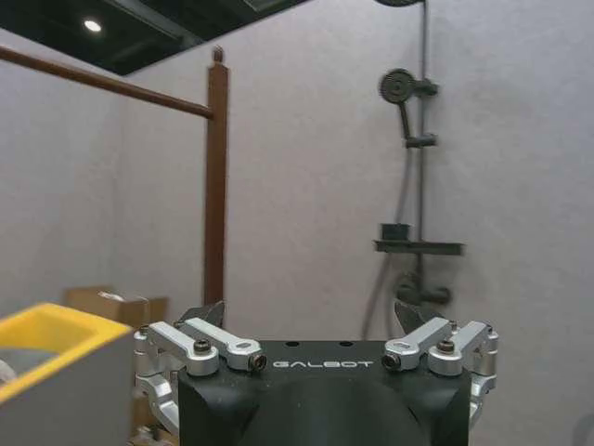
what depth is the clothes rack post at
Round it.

It's roughly 78 cm from the lens.

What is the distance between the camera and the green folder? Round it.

There isn't a green folder in this view.

